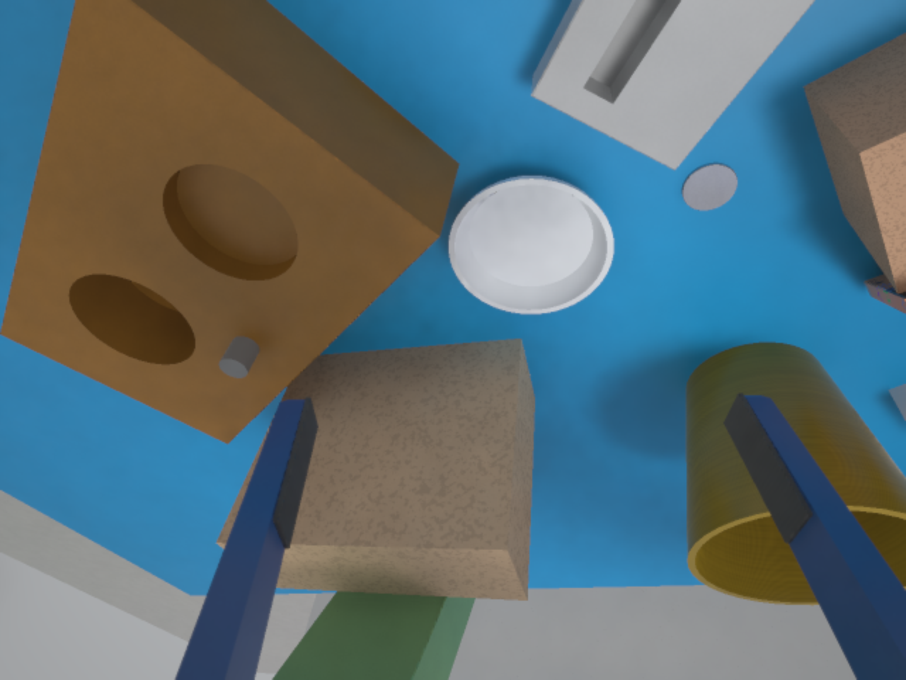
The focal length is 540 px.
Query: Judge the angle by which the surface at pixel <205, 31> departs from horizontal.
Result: around 90 degrees
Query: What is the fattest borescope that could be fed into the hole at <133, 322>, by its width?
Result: around 0.054m
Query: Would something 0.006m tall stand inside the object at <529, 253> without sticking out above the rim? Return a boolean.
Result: true
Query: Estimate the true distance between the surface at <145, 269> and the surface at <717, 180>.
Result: around 0.223m
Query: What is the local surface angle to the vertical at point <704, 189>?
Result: around 90 degrees
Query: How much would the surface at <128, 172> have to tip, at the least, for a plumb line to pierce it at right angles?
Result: around 0 degrees
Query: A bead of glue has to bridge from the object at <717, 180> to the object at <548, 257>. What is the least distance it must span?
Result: around 0.030m
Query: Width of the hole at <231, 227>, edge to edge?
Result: around 0.048m
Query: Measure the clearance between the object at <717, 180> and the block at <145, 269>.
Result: around 0.088m
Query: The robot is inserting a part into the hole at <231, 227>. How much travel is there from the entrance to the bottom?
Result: around 0.010m
